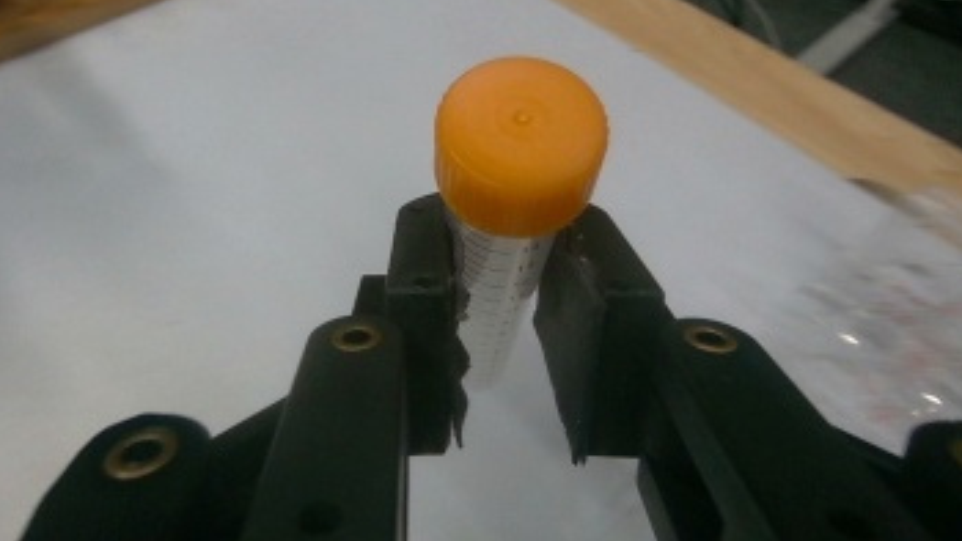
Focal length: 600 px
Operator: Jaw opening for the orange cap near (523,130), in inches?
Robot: It measures about 0.6 inches.
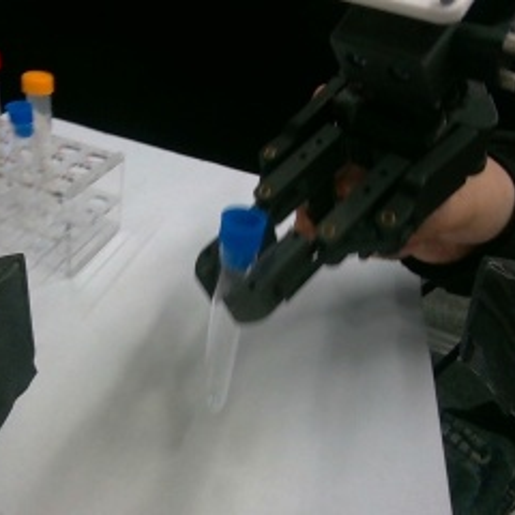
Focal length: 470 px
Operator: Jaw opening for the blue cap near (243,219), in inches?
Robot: It measures about 0.6 inches.
